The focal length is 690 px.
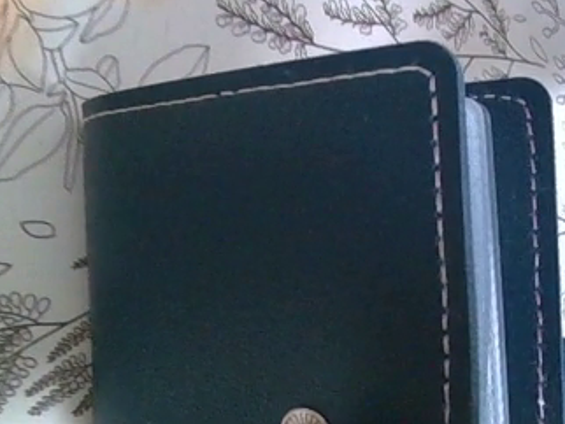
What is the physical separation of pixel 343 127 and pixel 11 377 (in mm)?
73

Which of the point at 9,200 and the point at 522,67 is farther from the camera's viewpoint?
the point at 522,67

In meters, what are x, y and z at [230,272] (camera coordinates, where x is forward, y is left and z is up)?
(0.102, 0.007, -0.009)

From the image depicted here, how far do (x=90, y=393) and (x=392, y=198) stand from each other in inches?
2.89

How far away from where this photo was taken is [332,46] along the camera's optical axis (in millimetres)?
165

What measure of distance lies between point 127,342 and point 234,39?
0.225 feet

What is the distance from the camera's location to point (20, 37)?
0.125 metres

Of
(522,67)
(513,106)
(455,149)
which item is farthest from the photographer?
(522,67)

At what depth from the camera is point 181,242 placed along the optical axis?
10.8cm

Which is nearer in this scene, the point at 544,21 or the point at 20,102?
the point at 20,102

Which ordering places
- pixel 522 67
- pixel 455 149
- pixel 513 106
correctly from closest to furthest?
pixel 455 149 → pixel 513 106 → pixel 522 67

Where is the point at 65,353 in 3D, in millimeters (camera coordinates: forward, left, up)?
(126, 37, -25)

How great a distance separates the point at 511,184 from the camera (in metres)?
0.106

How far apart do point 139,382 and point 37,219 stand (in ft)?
0.111

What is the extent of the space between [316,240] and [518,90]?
4.5 centimetres

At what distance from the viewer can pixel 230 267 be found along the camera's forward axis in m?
0.102

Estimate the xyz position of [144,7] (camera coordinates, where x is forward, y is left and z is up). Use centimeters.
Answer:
(13.8, 2.6, 3.9)

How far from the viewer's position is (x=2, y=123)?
12.2 centimetres

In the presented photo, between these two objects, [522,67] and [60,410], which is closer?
[60,410]

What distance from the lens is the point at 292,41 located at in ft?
0.519

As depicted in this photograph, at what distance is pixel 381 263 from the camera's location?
85mm

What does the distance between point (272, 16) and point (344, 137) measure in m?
0.076

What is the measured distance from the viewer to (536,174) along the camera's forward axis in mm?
105
